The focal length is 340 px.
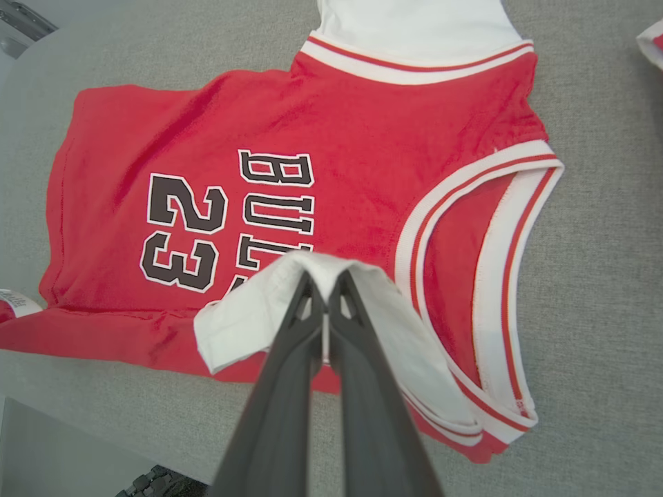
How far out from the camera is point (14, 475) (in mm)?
866

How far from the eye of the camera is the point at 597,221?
19.4cm

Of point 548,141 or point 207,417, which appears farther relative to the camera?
point 207,417

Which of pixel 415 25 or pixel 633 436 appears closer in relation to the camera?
pixel 633 436

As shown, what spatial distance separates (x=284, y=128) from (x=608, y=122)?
0.20 m

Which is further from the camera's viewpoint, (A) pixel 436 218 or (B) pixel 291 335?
(A) pixel 436 218

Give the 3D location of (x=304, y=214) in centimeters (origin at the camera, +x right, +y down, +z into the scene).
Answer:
(-2.0, -2.5, 24.3)

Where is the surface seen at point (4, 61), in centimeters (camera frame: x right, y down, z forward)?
(-79.6, -45.8, 74.3)

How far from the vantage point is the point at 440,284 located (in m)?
0.21

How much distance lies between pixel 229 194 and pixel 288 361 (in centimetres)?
22.1

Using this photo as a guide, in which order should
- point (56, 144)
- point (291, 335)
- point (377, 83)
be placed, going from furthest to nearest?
point (56, 144) > point (377, 83) > point (291, 335)

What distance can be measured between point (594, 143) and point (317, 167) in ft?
0.55

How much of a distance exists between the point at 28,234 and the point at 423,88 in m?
0.43

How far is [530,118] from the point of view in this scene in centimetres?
19.6

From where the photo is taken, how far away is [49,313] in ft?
0.93

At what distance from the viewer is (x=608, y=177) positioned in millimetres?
196

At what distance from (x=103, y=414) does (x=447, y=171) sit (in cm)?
36.1

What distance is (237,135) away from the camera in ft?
0.88

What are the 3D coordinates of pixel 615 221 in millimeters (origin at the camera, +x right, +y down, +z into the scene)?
(156, -15, 192)

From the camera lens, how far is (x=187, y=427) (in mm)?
268

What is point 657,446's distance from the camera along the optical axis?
176 mm

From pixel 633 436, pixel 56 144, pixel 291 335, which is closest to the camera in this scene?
pixel 291 335

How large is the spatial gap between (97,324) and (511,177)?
0.33 metres
